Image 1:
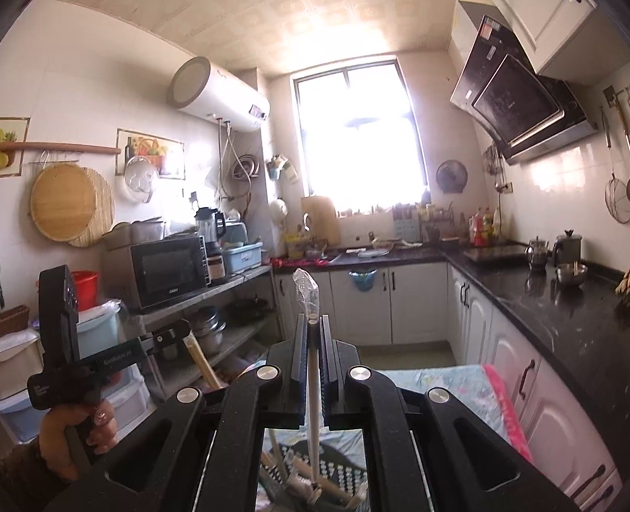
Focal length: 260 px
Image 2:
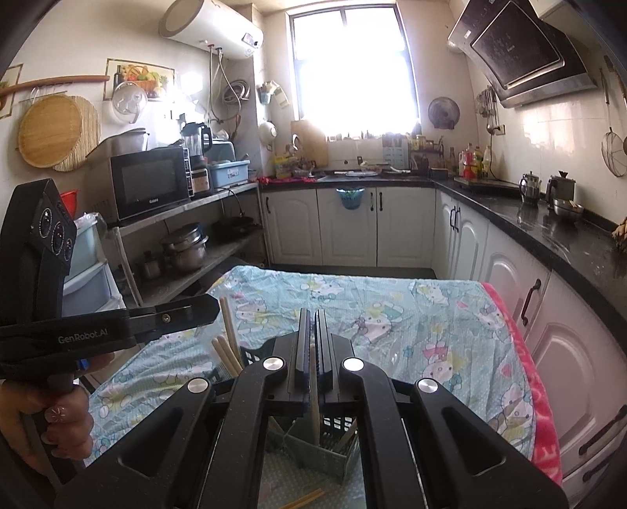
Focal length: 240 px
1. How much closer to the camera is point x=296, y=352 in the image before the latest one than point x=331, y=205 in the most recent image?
5.0 ft.
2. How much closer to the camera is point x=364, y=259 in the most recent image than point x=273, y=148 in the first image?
1.7 ft.
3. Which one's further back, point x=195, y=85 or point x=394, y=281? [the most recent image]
Point x=195, y=85.
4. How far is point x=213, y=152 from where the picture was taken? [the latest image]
4.8 ft.
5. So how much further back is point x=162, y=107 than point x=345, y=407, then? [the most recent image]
3.4 ft.
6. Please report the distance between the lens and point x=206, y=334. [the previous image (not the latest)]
3.9 ft.
